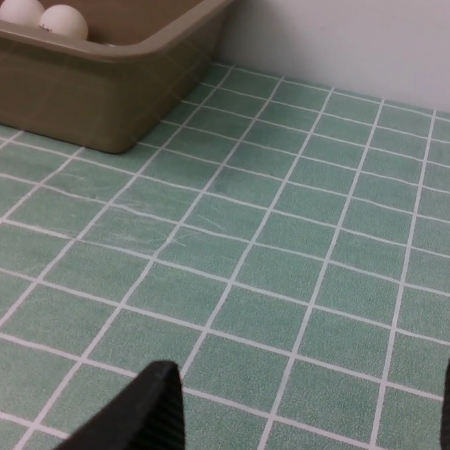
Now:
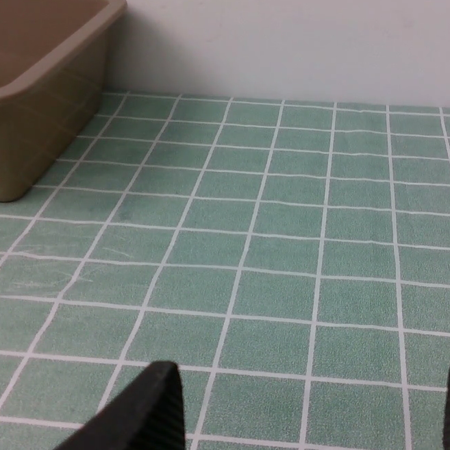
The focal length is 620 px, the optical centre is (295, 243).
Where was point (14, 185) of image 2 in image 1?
[121, 139]
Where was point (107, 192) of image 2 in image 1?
[206, 162]
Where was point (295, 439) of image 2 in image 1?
[366, 439]
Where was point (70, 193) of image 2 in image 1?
[171, 156]
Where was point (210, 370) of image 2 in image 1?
[289, 355]
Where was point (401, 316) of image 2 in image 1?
out of view
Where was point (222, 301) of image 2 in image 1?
[306, 289]
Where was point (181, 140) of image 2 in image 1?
[280, 122]
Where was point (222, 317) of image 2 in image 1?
[305, 305]
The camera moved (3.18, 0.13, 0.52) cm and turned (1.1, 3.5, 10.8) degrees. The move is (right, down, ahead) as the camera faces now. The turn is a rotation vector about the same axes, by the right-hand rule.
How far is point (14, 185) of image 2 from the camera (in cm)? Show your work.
Same point in image 1: (121, 139)
Lens distortion: small
With the camera's turn undone = (121, 139) rotated by (-1.1, -3.5, -10.8) degrees = (64, 188)
Shift in x = 64 - 14 = 50 px
Pixels from centre = 64 - 295 = -231 px
Depth = (focal length · move right - pixels from centre · move ahead) / shift = (620 · 3.18 - (-231) · 0.52) / 50 = (1971.6 - (-120.12)) / 50 = 2091.72 / 50 = 41.8 cm
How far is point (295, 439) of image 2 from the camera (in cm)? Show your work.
Same point in image 1: (366, 439)
Lens distortion: small
With the camera's turn undone = (366, 439) rotated by (-1.1, -3.5, -10.8) degrees = (365, 437)
Shift in x = 365 - 295 = 70 px
Pixels from centre = 365 - 295 = 70 px
Depth = (focal length · move right - pixels from centre · move ahead) / shift = (620 · 3.18 - 70 · 0.52) / 70 = (1971.6 - 36.4) / 70 = 1935.2 / 70 = 27.6 cm
